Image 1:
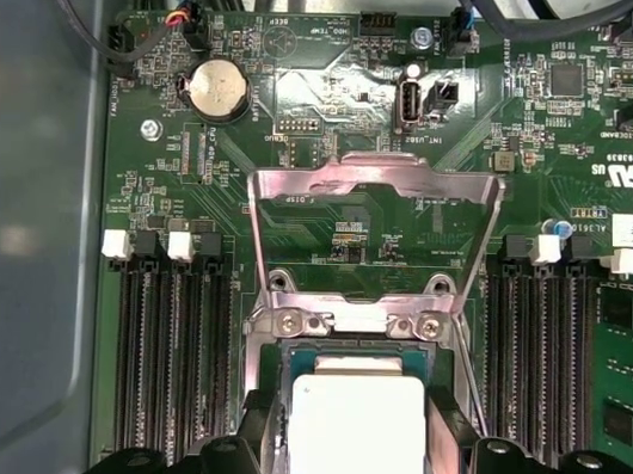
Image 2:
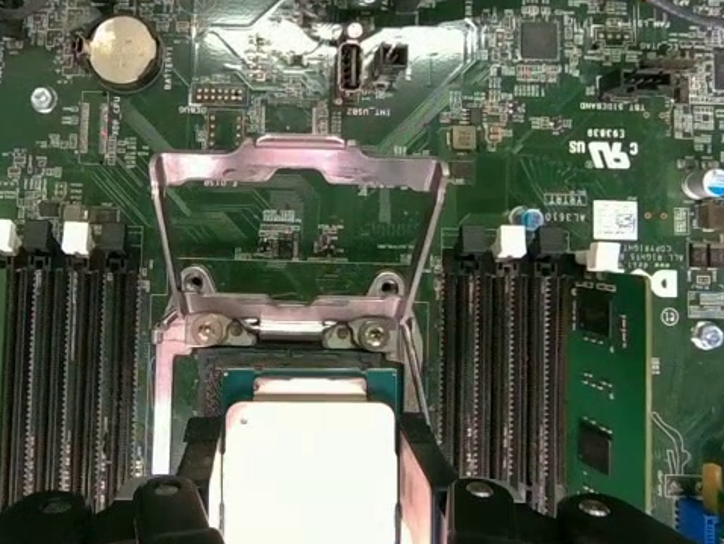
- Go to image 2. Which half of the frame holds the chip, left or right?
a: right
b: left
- a
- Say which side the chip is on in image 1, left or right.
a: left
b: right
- b
